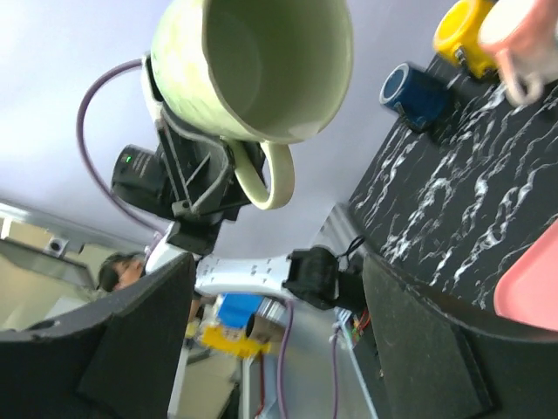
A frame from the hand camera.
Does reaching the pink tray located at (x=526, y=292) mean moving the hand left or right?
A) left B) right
B)
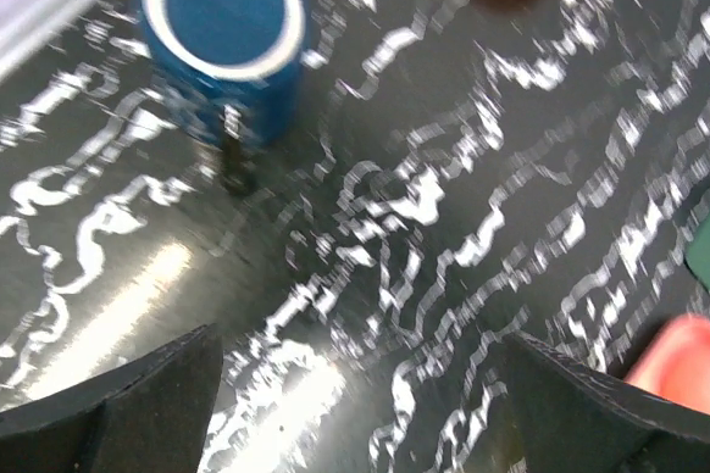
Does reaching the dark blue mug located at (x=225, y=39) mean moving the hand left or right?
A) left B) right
A)
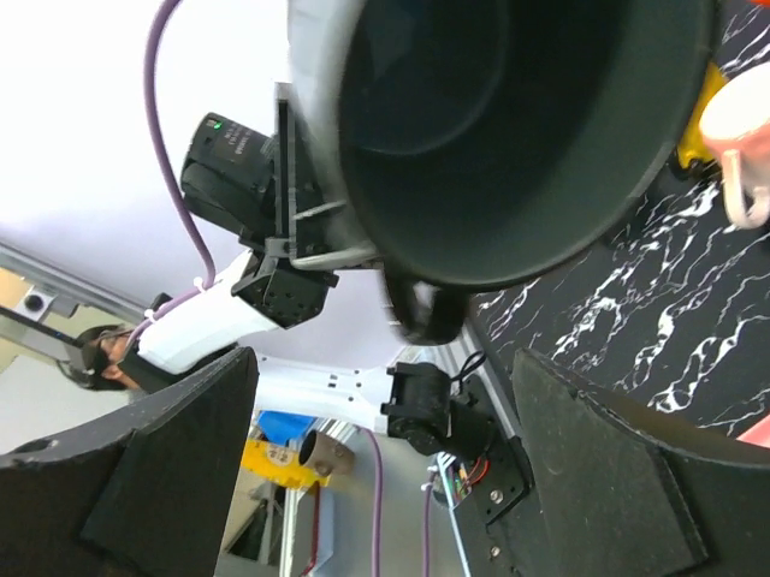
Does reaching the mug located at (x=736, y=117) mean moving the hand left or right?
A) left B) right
B)
